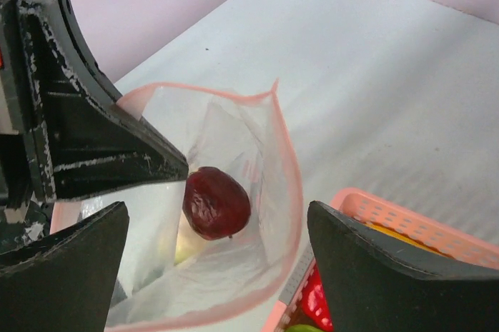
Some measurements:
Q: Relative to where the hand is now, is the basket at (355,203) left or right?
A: Right
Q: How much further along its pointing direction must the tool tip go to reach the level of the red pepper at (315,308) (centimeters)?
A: 1.0 centimeters
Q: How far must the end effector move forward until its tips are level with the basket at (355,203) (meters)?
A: 0.109 meters
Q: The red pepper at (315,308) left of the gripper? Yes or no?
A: No
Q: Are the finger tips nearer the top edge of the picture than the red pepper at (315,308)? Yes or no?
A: Yes
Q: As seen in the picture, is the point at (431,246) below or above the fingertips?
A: Below
